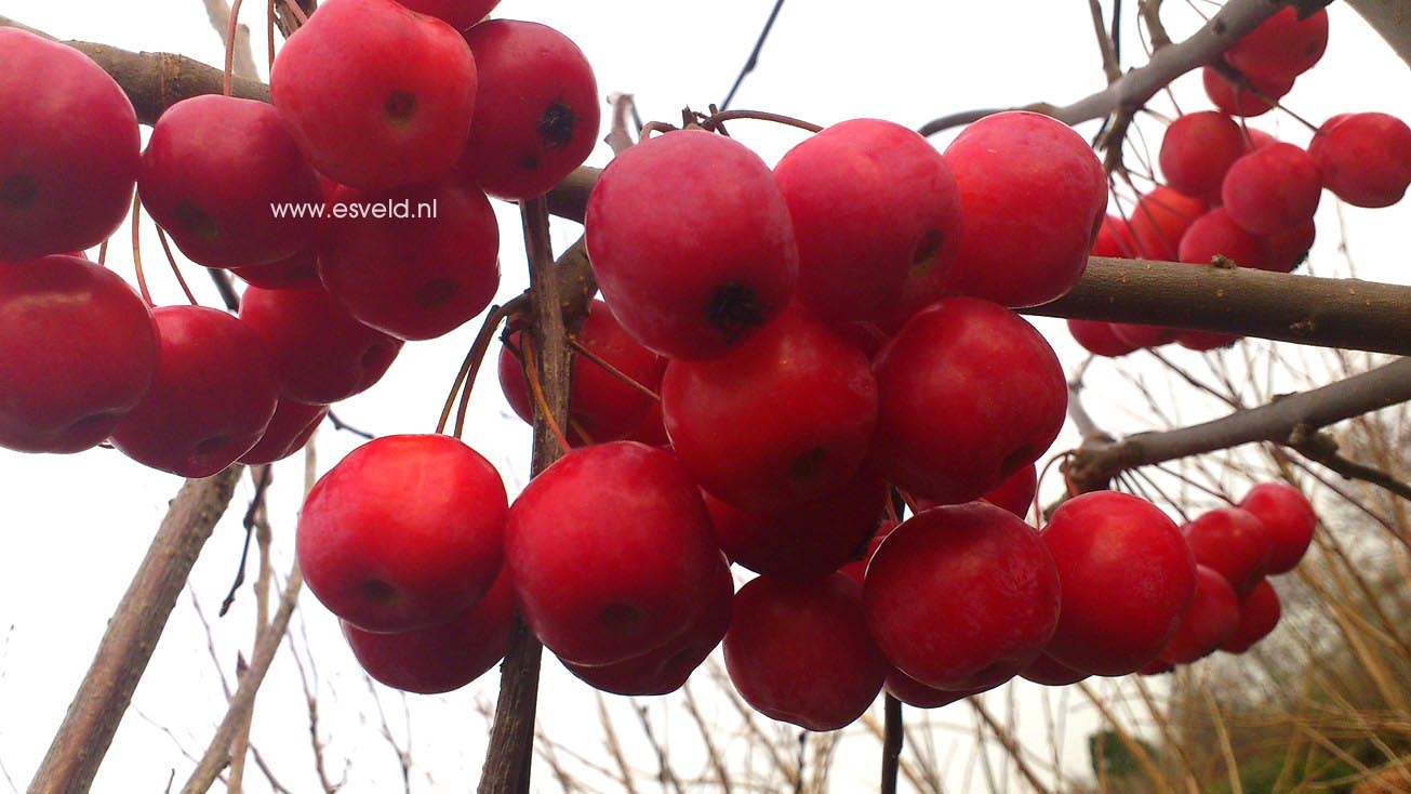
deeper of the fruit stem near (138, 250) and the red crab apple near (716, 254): fruit stem
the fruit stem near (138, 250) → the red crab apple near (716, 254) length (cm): 8.2
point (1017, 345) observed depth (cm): 13.6
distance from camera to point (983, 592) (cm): 13.7
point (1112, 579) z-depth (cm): 15.3
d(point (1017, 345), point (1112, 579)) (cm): 3.5
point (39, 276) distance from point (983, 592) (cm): 10.8
